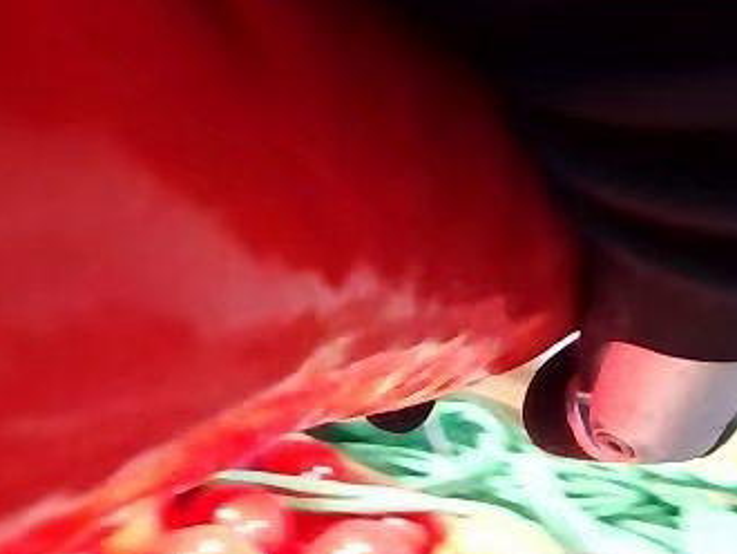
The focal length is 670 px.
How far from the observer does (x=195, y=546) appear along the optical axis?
23.0 cm

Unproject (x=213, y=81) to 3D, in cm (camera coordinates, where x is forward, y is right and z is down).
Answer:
(5.4, -1.2, -1.5)

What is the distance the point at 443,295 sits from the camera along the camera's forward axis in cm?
8.2

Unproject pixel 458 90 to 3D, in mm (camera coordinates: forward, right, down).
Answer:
(75, 9, -18)

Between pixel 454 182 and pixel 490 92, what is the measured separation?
1.0 centimetres

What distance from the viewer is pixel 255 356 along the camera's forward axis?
0.205 ft

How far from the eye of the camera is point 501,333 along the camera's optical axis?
9.8 centimetres

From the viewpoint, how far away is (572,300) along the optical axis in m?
0.11

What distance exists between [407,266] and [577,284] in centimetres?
4.0

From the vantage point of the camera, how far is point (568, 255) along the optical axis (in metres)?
0.10

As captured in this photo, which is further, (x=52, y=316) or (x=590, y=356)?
(x=590, y=356)

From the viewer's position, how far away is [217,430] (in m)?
0.07

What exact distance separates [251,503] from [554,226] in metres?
0.22

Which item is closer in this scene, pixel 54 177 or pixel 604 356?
pixel 54 177

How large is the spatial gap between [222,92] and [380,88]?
0.060 feet

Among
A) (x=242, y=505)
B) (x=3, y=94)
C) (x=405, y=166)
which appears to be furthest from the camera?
(x=242, y=505)

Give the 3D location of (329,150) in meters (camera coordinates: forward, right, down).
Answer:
(0.065, -0.004, -0.011)

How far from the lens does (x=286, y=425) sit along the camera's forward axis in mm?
80

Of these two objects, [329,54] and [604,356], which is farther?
[604,356]

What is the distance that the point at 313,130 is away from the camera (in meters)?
0.06

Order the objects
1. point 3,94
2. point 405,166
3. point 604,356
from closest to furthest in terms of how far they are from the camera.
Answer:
point 3,94, point 405,166, point 604,356

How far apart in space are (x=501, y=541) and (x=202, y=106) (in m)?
0.28
